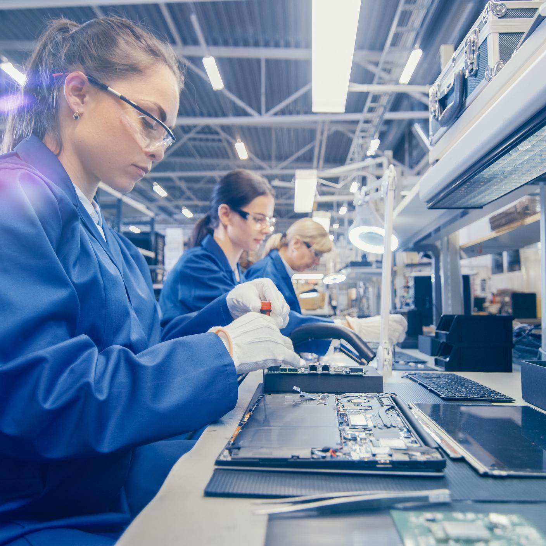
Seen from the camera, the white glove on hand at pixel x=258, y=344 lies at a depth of 723mm.
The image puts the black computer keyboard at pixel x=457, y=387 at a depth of 853mm.
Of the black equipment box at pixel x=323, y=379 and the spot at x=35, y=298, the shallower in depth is the spot at x=35, y=298.
